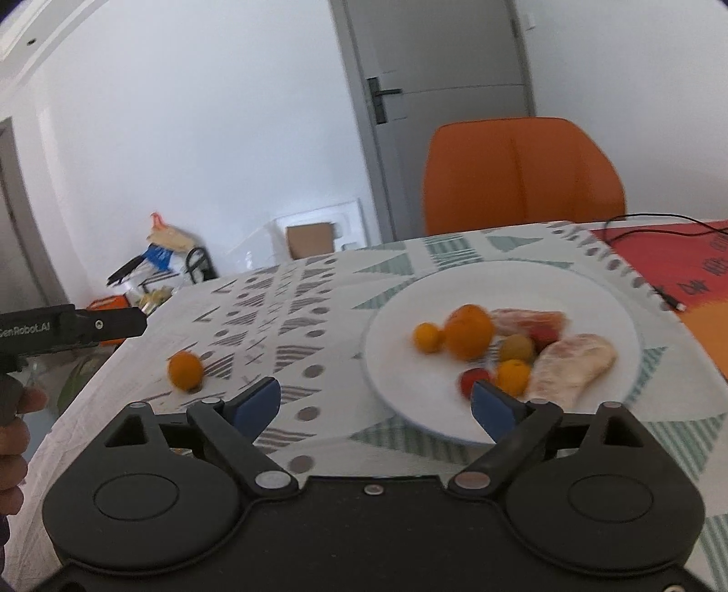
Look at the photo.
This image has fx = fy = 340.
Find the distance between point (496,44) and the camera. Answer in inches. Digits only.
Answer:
47.7
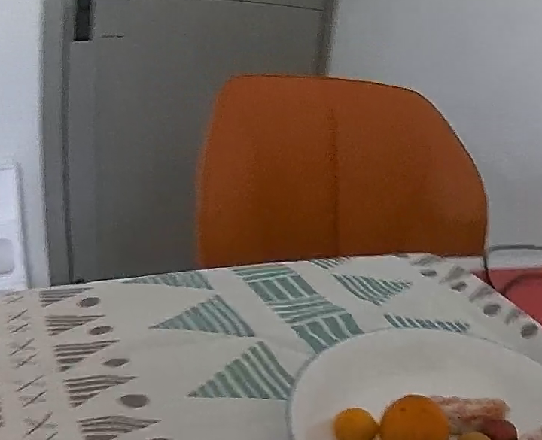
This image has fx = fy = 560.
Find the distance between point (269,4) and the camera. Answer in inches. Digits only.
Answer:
65.3
